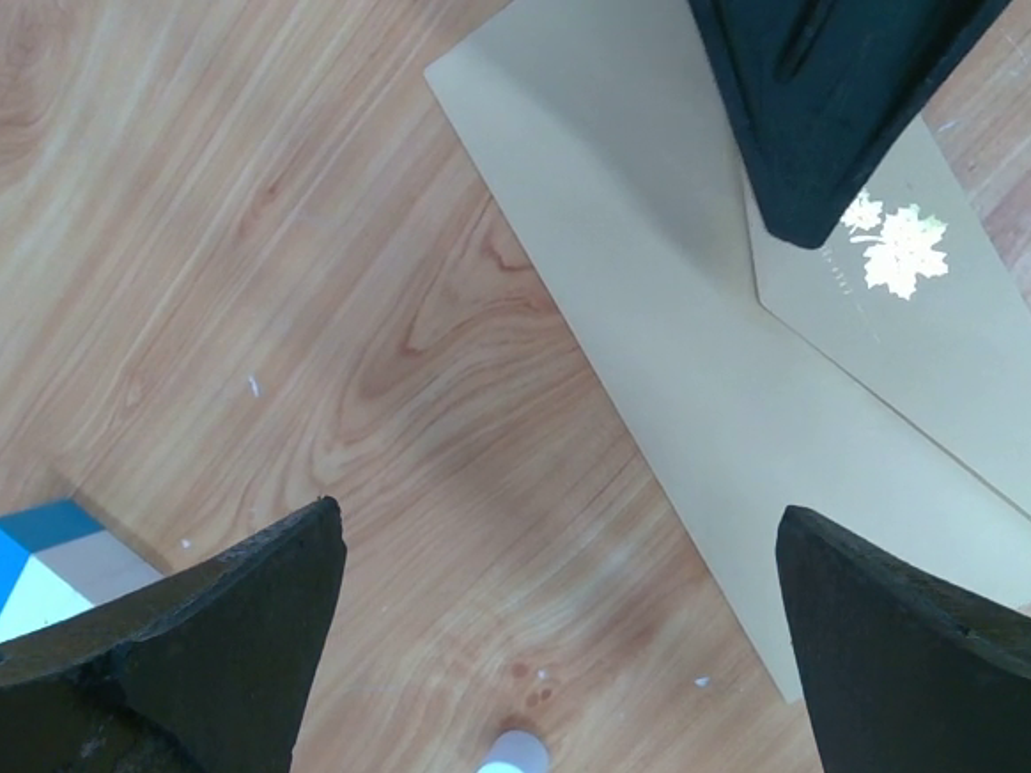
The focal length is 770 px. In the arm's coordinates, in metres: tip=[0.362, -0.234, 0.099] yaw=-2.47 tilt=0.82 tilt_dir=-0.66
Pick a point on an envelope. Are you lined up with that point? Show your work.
Envelope: at (794, 408)
Going straight down, the gripper lands at: (629, 464)
Error right in the image ≈ 0.046 m
Error up in the image ≈ 0.018 m
Image right, in the arm's axes = (cos(yaw), sin(yaw)) = (cos(-2.47), sin(-2.47)) = (-0.783, -0.622)
Image up, in the arm's axes = (-sin(yaw), cos(yaw)) = (0.622, -0.783)
Move = error right × image right + error up × image up = 0.046 × (-0.783, -0.622) + 0.018 × (0.622, -0.783) = (-0.025, -0.043) m
Target = tip + move = (0.362, -0.234) + (-0.025, -0.043) = (0.337, -0.277) m
Length of the move = √((-0.025)² + (-0.043)²) = 0.050 m
Lined up (within 0.02 m)? 0.050 ≥ 0.02, so no
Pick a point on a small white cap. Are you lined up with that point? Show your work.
Small white cap: at (512, 770)
Going straight down, the gripper lands at: (629, 464)
Error right in the image ≈ -0.032 m
Error up in the image ≈ -0.093 m
Image right, in the arm's axes = (cos(yaw), sin(yaw)) = (cos(-2.47), sin(-2.47)) = (-0.783, -0.622)
Image up, in the arm's axes = (-sin(yaw), cos(yaw)) = (0.622, -0.783)
Move = error right × image right + error up × image up = -0.032 × (-0.783, -0.622) + (-0.093) × (0.622, -0.783) = (-0.033, 0.093) m
Target = tip + move = (0.362, -0.234) + (-0.033, 0.093) = (0.329, -0.141) m
Length of the move = √((-0.033)² + 0.093²) = 0.099 m
Lined up (within 0.02 m)? 0.099 ≥ 0.02, so no
